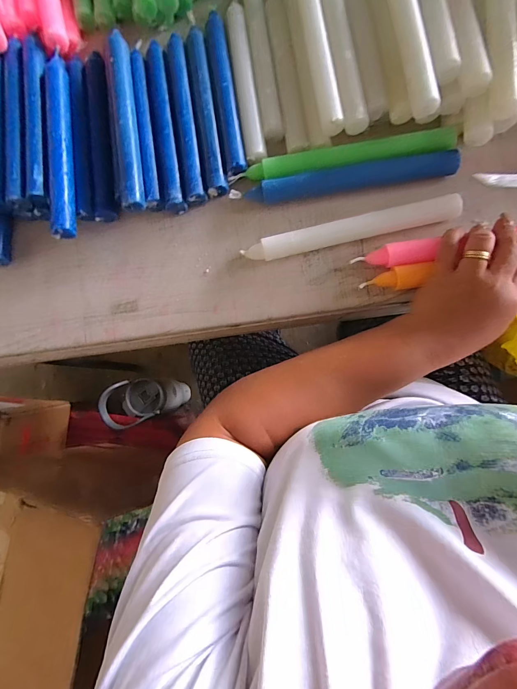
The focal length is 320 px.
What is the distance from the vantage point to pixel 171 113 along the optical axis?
0.34 metres

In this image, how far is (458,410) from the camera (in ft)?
0.76

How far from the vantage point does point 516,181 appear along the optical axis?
194mm

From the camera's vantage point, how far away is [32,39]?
35.5cm

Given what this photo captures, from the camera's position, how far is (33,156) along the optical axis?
1.085ft

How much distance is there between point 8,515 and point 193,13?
2.205 feet

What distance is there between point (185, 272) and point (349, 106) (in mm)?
225

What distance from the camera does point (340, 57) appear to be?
1.028ft

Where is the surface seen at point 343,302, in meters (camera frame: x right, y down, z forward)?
(0.086, -0.043, 0.322)

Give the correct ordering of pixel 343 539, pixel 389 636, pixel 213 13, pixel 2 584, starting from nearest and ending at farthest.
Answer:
pixel 389 636, pixel 343 539, pixel 213 13, pixel 2 584

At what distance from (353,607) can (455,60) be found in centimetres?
41.8

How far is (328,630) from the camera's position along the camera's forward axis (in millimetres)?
140

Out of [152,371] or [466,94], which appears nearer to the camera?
[466,94]

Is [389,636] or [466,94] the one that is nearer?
[389,636]

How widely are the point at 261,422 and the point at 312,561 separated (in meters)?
0.12

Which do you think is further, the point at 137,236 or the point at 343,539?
the point at 137,236

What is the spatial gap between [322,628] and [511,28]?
0.47 meters

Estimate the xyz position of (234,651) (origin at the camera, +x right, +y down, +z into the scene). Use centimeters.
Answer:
(-1.1, 14.7, 15.2)

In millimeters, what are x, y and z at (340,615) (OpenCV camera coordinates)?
(37, 123, 145)

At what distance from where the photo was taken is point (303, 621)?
0.479 ft

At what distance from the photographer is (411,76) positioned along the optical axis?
0.29m

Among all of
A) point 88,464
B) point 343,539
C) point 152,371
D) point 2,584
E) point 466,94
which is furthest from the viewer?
point 152,371

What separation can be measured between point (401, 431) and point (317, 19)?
41.0 cm
